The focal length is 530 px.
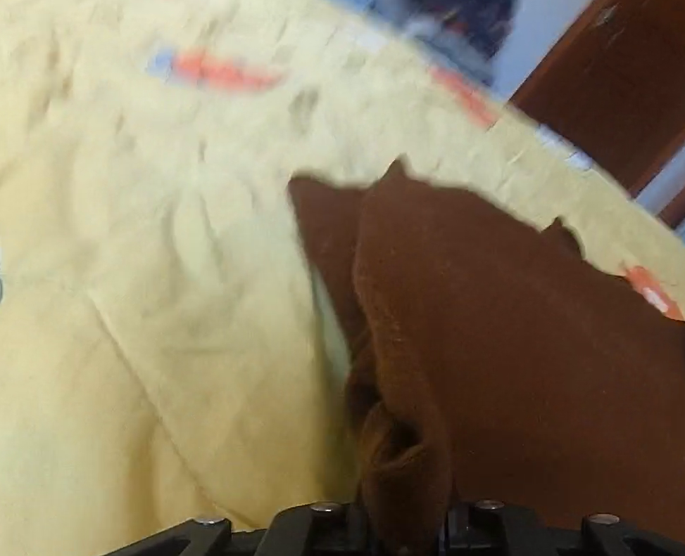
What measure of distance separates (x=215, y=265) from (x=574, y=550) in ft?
0.488

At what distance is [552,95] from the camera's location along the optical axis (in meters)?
2.280

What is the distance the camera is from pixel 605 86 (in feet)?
7.270

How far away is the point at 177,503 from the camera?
11.9 cm

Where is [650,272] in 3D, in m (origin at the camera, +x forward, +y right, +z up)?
(0.508, 0.333, 0.015)

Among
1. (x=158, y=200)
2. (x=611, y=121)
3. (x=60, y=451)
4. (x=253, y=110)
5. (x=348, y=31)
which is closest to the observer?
(x=60, y=451)

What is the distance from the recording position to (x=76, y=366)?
0.432ft

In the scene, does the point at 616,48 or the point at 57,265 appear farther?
the point at 616,48

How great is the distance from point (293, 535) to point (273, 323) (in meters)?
0.101

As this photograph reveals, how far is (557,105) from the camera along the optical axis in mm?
2308

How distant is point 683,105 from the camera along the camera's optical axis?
2.188 m

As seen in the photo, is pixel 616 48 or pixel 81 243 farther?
pixel 616 48

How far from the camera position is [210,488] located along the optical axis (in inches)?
4.99

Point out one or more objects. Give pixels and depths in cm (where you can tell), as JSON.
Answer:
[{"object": "yellow quilt", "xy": [95, 238], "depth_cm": 16.7}, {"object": "brown garment", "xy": [518, 345]}]

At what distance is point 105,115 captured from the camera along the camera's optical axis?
0.720ft

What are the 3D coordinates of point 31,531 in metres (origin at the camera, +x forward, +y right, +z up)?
(0.095, -0.073, -0.053)

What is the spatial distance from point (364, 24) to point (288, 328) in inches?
22.33

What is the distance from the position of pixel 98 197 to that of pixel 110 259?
3.2 centimetres
